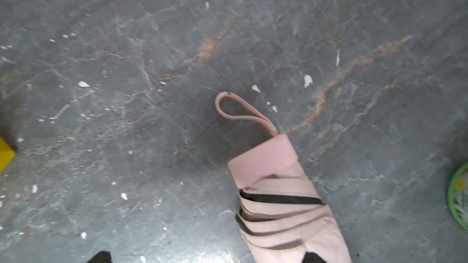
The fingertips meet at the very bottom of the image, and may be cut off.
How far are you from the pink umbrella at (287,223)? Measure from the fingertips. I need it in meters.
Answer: about 0.072 m
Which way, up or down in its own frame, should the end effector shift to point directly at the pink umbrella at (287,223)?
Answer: down
